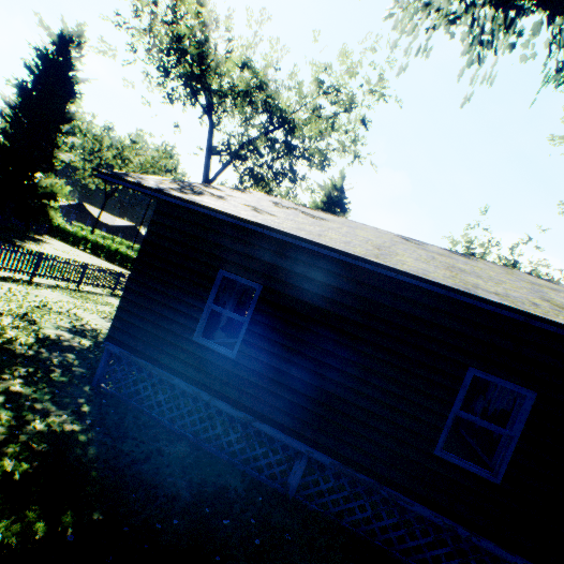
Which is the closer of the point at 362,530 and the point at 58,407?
the point at 362,530

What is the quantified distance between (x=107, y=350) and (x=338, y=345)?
5227mm

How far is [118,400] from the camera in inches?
291

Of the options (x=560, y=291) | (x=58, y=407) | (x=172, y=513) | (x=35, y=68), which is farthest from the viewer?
(x=35, y=68)

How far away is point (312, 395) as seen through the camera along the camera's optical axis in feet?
20.8

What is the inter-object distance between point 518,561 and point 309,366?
171 inches

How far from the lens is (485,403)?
41.5ft

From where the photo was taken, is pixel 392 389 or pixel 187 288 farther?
pixel 187 288

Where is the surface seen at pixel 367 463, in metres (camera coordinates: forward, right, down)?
(5.89, 1.52, 3.24)

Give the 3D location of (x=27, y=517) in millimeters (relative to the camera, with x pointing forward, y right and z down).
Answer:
(3798, -2970, 2751)

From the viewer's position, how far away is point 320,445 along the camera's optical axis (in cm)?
615

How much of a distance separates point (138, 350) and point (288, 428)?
12.2 feet

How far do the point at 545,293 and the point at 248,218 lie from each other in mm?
6070

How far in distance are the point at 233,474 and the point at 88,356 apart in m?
5.57

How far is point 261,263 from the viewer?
7.01 meters

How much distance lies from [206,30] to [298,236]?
1913cm

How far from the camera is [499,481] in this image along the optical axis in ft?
17.4

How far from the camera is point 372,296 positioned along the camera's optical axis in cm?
631

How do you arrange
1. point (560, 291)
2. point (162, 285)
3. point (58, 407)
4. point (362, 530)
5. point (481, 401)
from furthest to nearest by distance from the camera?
point (481, 401) > point (560, 291) > point (162, 285) > point (58, 407) > point (362, 530)

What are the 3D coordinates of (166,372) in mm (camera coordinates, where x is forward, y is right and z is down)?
(7207, -2465, 1957)

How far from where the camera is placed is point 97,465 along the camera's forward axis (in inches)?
201

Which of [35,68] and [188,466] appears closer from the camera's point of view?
[188,466]

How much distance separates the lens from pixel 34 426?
17.8ft
